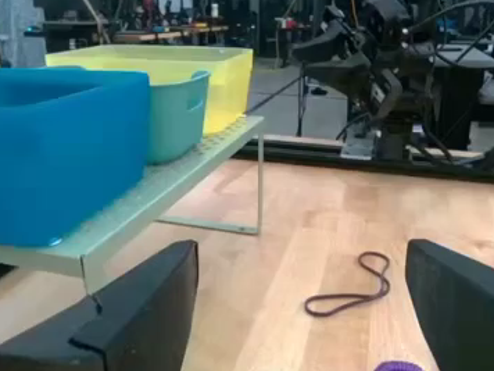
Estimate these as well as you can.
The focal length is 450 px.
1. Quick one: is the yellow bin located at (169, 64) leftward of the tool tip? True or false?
True
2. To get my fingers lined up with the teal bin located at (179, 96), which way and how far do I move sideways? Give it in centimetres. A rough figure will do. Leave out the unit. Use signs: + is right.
-7
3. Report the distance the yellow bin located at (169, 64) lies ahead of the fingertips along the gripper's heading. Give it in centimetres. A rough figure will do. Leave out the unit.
31
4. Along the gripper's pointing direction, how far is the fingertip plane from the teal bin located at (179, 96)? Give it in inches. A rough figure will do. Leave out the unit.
9
